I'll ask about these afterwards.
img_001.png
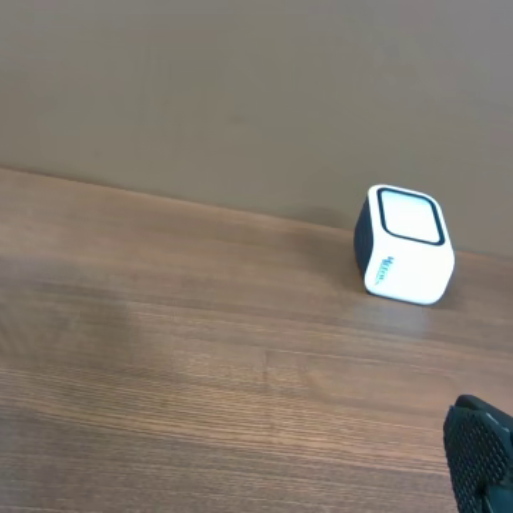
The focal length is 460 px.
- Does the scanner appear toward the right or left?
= right
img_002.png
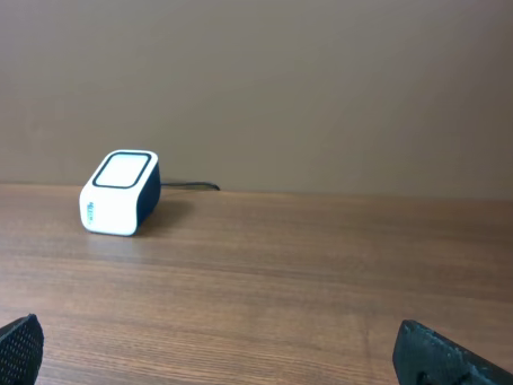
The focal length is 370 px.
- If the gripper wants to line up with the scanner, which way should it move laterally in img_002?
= left
